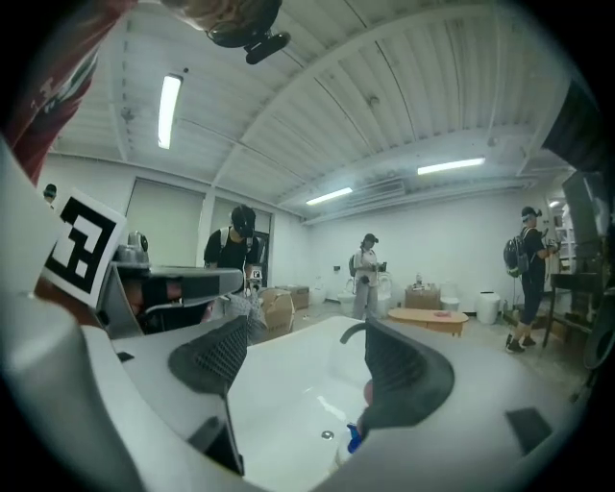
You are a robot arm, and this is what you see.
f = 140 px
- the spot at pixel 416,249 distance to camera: 2775 mm
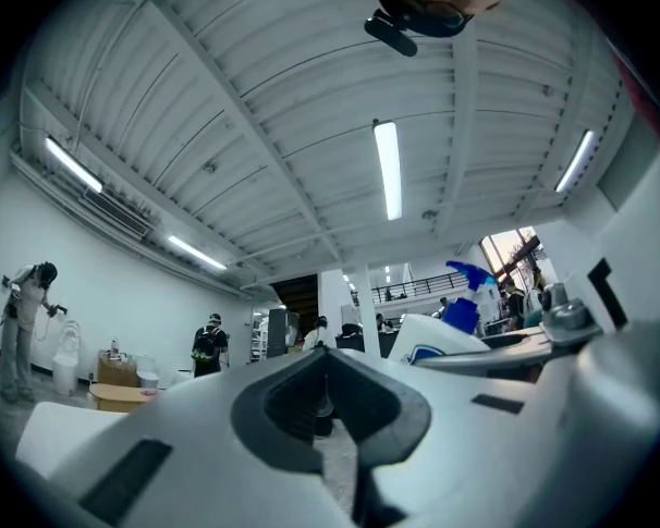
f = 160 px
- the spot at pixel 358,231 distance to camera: 2745 mm
